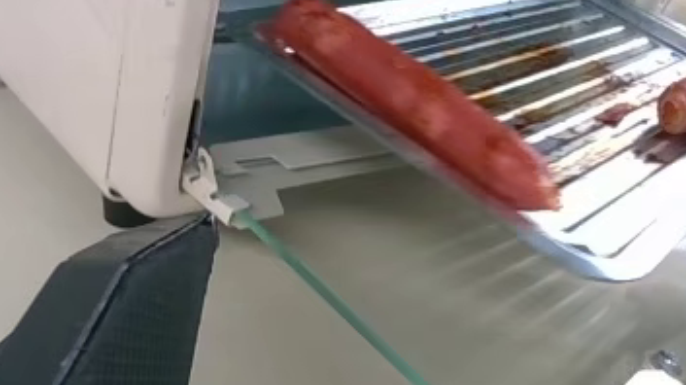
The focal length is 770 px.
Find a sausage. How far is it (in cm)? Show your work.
Pixel: (366, 67)
Endpoints: (402, 132), (441, 76)
Size in pixels = √((441 − 402)² + (132 − 76)²) = 68 px
Real size ≈ 2.0 cm
Depth = focal length × real size / size in pixels = 770 × 2.0 / 68 = 22.6 cm
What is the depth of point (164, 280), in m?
0.083
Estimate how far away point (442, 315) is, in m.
0.266
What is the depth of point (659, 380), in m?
0.266
